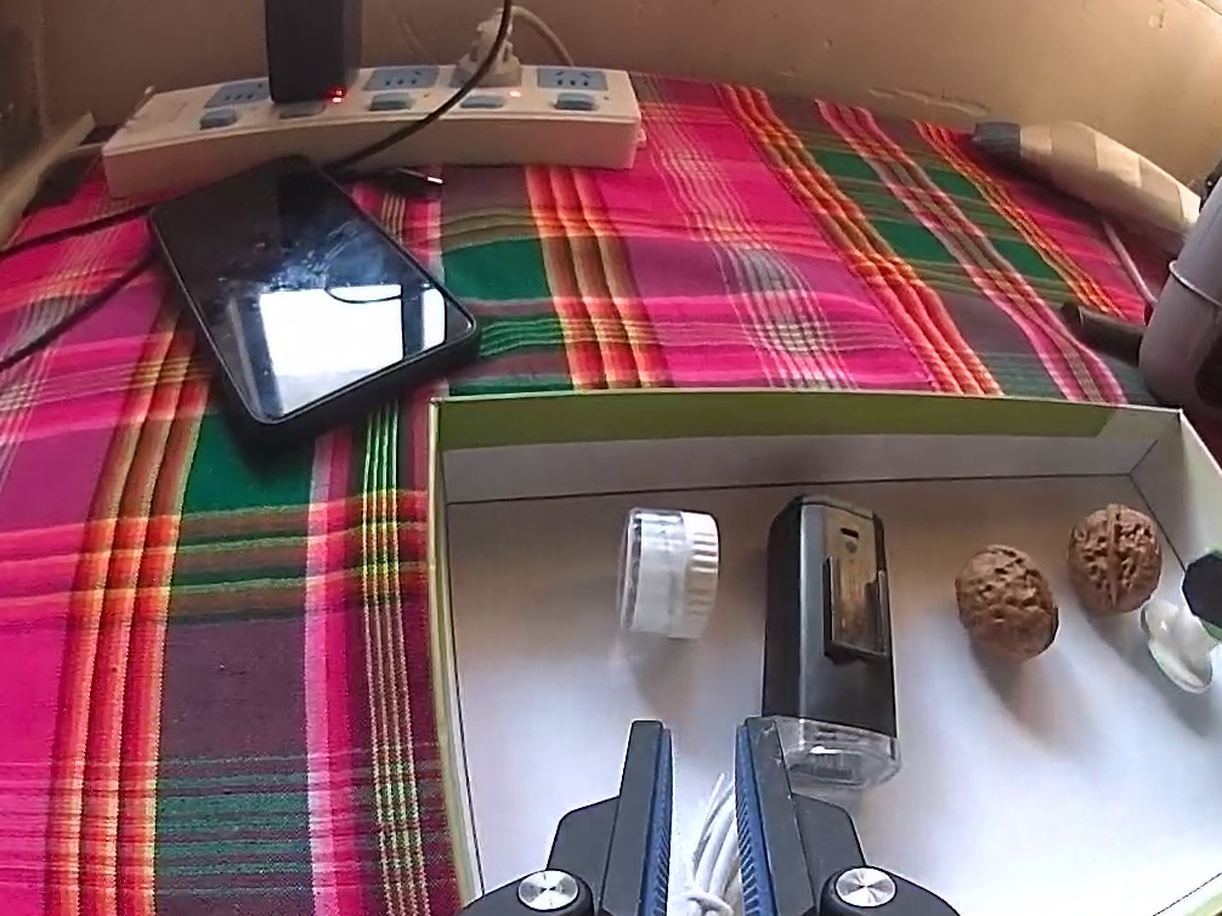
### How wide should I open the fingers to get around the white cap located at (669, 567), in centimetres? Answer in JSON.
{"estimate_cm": 1.9}

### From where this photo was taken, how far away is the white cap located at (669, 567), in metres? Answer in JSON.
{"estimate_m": 0.152}

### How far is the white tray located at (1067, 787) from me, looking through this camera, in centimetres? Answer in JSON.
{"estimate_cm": 16.8}

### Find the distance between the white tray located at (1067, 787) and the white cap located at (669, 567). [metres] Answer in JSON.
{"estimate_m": 0.116}

